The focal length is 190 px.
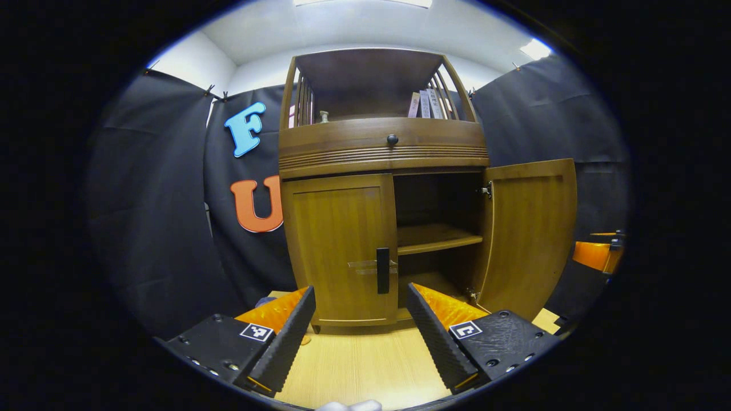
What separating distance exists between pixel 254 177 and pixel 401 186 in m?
0.69

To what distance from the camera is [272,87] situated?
74.4 centimetres

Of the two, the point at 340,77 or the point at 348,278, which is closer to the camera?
the point at 348,278

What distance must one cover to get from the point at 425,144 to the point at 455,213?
34.9cm

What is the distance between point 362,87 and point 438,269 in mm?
1019

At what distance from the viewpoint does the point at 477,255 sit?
46.0cm

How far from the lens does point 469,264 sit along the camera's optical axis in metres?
0.51

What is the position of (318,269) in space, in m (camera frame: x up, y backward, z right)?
(-0.176, -0.426, -0.113)

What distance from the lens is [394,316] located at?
439 millimetres

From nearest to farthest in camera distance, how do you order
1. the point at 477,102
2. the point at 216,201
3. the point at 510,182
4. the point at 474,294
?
the point at 510,182, the point at 474,294, the point at 216,201, the point at 477,102

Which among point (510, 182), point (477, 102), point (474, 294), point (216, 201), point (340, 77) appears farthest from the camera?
point (477, 102)

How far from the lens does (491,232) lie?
393 millimetres

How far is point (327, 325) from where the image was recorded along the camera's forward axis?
460mm

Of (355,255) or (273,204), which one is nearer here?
(355,255)

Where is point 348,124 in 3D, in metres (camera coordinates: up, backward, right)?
(0.223, -0.388, -0.036)

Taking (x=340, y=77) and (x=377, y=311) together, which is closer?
(x=377, y=311)

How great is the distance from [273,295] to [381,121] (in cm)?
94.2

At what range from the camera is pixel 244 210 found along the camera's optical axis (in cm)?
76.8

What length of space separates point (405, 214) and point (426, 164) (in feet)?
1.25

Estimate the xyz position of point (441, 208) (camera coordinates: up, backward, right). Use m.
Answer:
(0.001, -0.729, 0.332)

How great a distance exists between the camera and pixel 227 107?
0.70 m

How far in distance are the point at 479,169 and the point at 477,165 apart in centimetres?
1.9

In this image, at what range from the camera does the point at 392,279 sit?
1.386 ft
